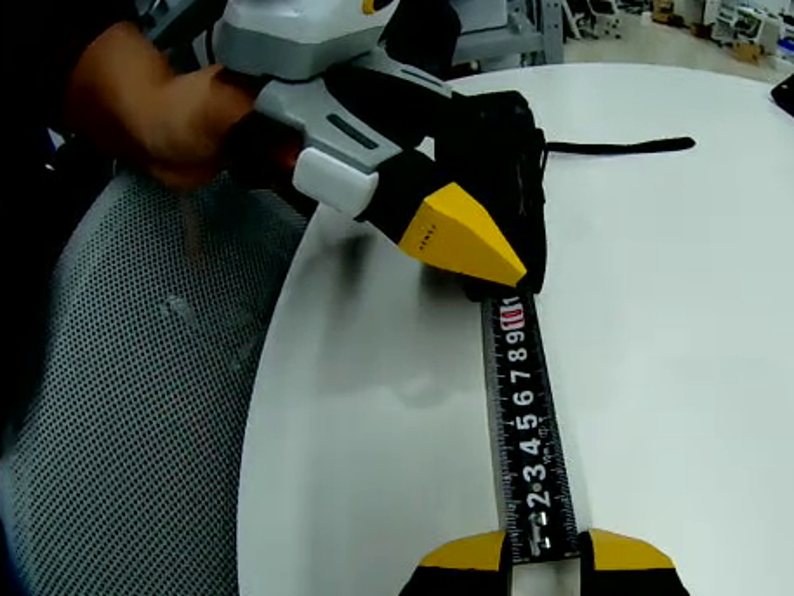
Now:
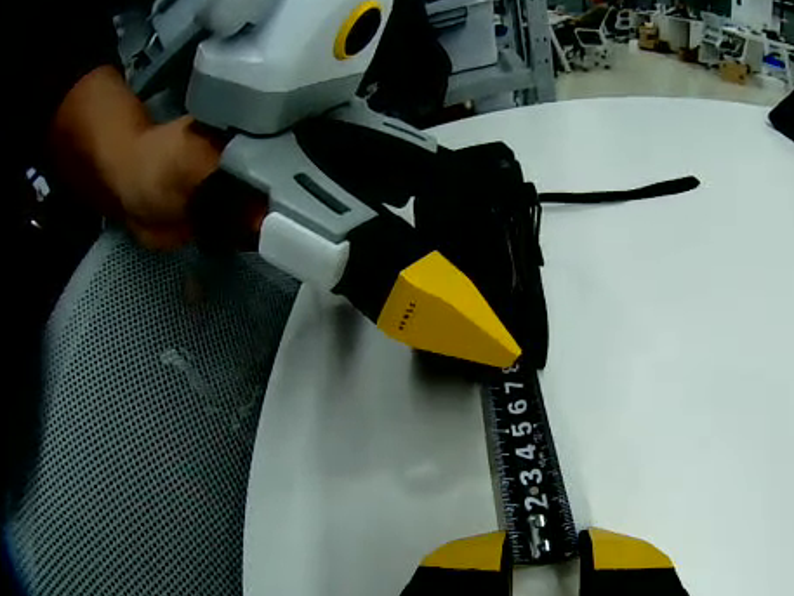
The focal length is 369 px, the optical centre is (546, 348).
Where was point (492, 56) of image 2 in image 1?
[502, 19]
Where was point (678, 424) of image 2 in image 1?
[665, 353]
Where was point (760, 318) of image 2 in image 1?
[747, 268]
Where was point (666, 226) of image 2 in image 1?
[663, 182]
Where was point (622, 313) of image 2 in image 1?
[618, 253]
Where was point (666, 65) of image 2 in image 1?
[678, 39]
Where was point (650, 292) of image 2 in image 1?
[645, 237]
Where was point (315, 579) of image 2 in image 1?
[310, 498]
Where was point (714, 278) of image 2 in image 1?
[706, 230]
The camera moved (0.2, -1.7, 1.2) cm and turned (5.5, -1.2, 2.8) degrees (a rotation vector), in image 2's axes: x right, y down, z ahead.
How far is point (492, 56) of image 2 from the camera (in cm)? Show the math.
Match in image 1: (502, 19)
Lens distortion: too large to triangulate
Depth by eye ~ 88.4 cm
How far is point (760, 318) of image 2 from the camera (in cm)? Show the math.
Match in image 1: (747, 268)
Lens distortion: too large to triangulate
Depth by eye ~ 17.1 cm
